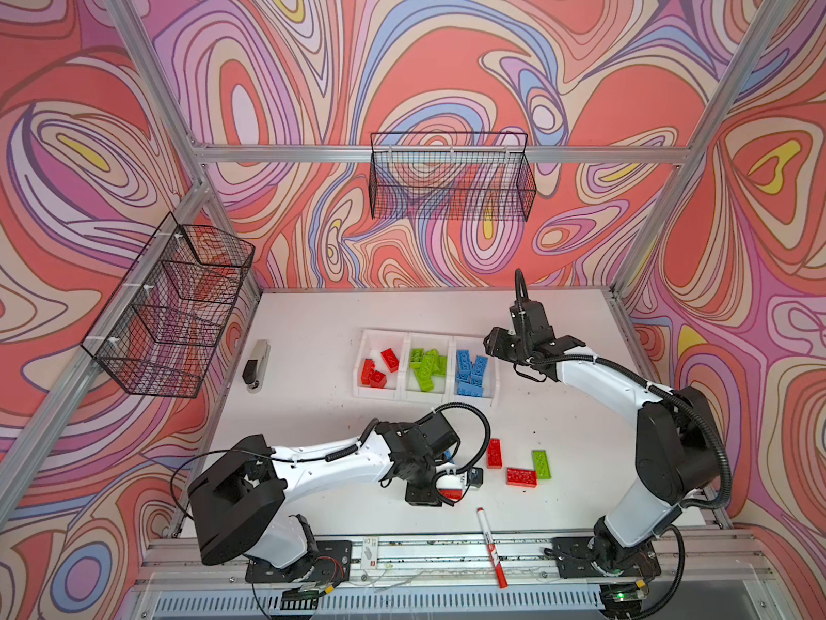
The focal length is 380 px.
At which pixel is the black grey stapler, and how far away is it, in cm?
(253, 373), 99.0 cm
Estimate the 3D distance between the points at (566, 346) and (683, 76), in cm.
68.2
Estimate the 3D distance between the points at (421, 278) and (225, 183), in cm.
61.9
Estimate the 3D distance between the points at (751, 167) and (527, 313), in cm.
56.2
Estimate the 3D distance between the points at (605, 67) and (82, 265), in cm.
107.8
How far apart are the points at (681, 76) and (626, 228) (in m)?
0.388
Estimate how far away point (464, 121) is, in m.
0.904
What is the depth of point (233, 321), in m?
1.143
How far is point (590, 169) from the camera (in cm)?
99.5
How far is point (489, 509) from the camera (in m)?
0.814
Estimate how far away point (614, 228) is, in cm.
111.6
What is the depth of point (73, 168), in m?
0.614
